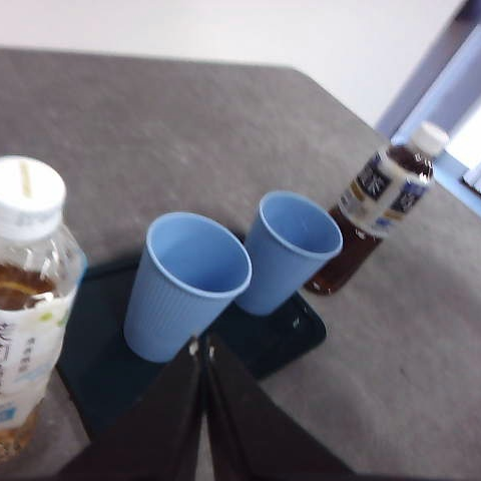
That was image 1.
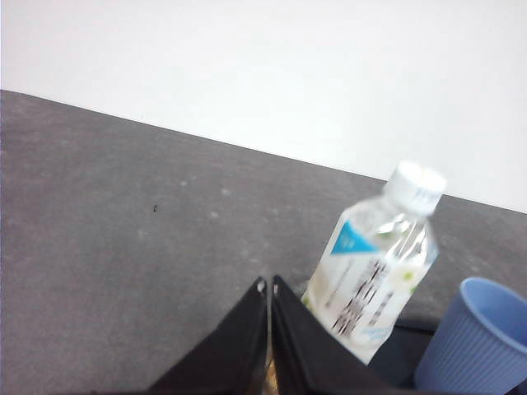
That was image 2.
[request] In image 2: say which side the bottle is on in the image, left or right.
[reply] Right.
